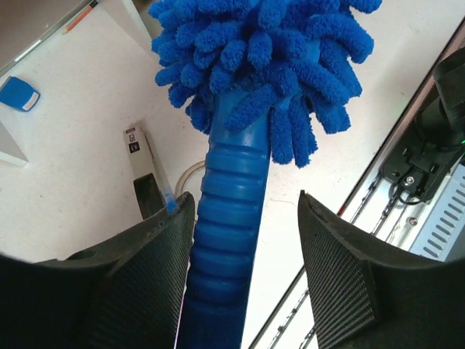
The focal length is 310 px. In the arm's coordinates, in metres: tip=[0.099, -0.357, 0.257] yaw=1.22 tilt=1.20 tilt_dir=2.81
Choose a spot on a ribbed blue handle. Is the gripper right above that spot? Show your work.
Ribbed blue handle: pixel (237, 159)
Going straight down, the gripper lands at: (244, 199)
Gap right in the image ≈ -0.002 m
Gap up in the image ≈ 0.008 m
Image right, in the arm's axes = (cos(yaw), sin(yaw)) = (cos(1.22), sin(1.22)) = (0.344, 0.939)
Image up, in the arm's axes = (-sin(yaw), cos(yaw)) = (-0.939, 0.344)
Move = gap right × image right + gap up × image up = -0.002 × (0.344, 0.939) + 0.008 × (-0.939, 0.344) = (-0.008, 0.001) m
New position = tip + move = (0.099, -0.357) + (-0.008, 0.001) = (0.091, -0.356) m
Length of the move = √((-0.008)² + 0.001²) = 0.008 m
Lined up (within 0.02 m)? 0.008 < 0.02, so yes
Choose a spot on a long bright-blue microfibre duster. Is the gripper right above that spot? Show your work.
Long bright-blue microfibre duster: pixel (258, 50)
Going straight down, the gripper lands at: (244, 199)
Gap right in the image ≈ 0.007 m
Gap up in the image ≈ 0.036 m
Image right, in the arm's axes = (cos(yaw), sin(yaw)) = (cos(1.22), sin(1.22)) = (0.344, 0.939)
Image up, in the arm's axes = (-sin(yaw), cos(yaw)) = (-0.939, 0.344)
Move = gap right × image right + gap up × image up = 0.007 × (0.344, 0.939) + 0.036 × (-0.939, 0.344) = (-0.031, 0.019) m
New position = tip + move = (0.099, -0.357) + (-0.031, 0.019) = (0.068, -0.338) m
Length of the move = √((-0.031)² + 0.019²) = 0.036 m
Lined up (within 0.02 m)? 0.036 ≥ 0.02, so no
